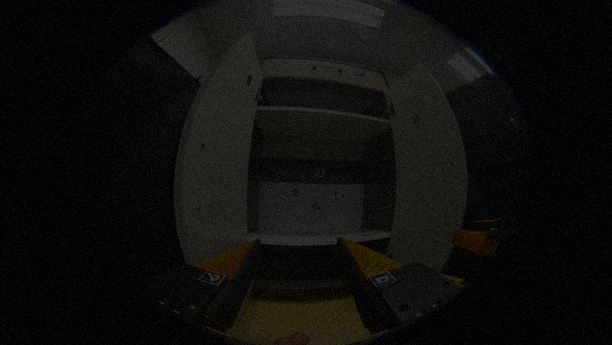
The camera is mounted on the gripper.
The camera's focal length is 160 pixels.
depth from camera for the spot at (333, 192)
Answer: 0.665 meters.
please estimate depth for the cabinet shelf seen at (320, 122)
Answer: 0.481 meters.
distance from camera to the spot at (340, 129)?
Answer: 0.533 meters.
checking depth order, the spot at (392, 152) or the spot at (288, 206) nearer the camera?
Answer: The spot at (392, 152).
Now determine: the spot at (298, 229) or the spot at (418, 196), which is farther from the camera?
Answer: The spot at (298, 229).
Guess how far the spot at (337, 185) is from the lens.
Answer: 0.665 meters.
